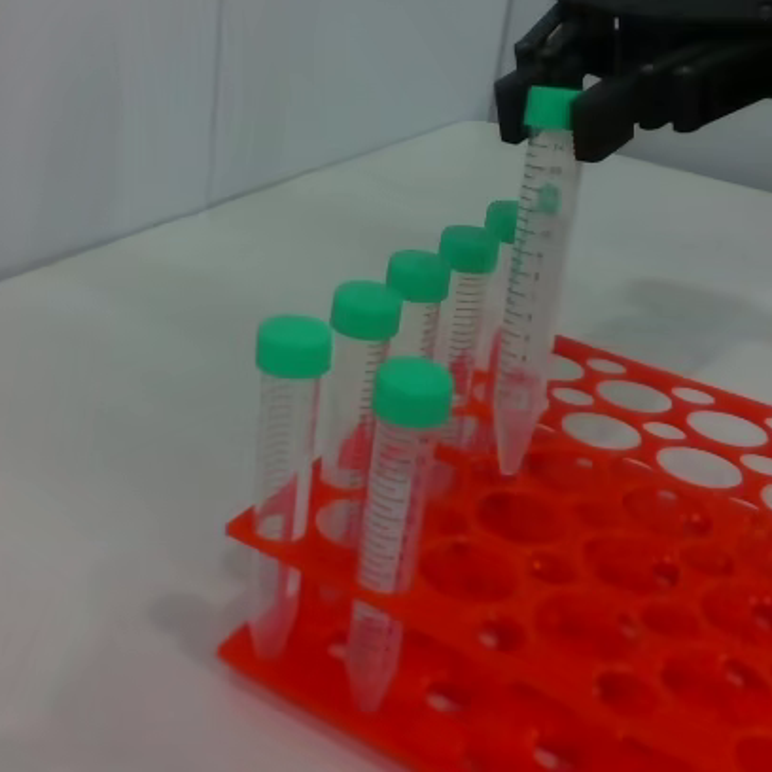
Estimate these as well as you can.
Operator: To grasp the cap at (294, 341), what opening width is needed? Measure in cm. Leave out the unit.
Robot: 2.0
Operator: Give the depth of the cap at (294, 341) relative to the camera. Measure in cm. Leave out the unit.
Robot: 31.2
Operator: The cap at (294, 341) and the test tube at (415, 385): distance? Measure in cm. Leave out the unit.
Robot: 3.7
